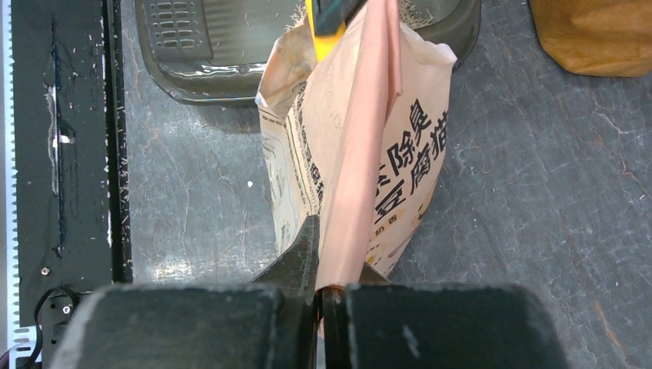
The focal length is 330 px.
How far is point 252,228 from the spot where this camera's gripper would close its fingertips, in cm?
26.1

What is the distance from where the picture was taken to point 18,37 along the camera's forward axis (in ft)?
1.363

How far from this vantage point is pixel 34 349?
39.0 centimetres

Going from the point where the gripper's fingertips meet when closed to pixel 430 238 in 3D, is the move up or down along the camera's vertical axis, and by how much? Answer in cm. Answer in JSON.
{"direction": "down", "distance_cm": 4.5}

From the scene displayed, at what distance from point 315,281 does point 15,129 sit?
0.510 metres

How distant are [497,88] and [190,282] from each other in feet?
1.430

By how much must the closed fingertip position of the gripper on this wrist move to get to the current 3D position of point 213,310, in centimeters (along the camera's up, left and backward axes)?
(0.5, 0.9, 11.7)

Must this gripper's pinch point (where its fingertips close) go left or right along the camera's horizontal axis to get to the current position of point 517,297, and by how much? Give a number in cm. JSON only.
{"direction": "right", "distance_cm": 2.2}

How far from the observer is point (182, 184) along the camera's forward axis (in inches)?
15.78

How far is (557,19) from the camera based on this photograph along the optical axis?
0.356 metres

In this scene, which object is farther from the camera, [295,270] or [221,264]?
[221,264]

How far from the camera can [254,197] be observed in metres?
0.397

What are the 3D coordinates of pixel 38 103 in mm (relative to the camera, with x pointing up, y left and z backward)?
(102, 357, -409)

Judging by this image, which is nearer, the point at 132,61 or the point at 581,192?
the point at 581,192

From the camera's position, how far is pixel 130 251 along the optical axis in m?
0.400

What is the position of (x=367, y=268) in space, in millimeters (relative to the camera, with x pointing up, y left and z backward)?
(-22, -11, -88)

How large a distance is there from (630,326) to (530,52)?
33.6 cm

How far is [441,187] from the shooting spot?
1.279ft

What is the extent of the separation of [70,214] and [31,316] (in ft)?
0.415

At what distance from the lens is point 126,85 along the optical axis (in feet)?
1.352

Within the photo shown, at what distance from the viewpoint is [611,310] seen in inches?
14.76

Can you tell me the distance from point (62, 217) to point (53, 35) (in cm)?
23.2

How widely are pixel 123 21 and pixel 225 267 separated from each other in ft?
1.108

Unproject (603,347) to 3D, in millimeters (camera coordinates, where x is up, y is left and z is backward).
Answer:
(-184, -317, -372)

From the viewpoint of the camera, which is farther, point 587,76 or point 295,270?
point 587,76
